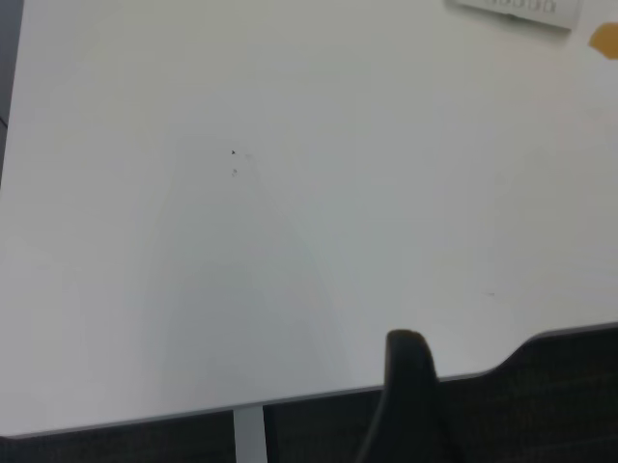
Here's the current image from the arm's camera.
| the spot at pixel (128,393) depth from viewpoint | 18.6 inches |
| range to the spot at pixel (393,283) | 19.7 inches |
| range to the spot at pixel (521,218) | 20.5 inches |
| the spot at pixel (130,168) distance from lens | 22.2 inches |
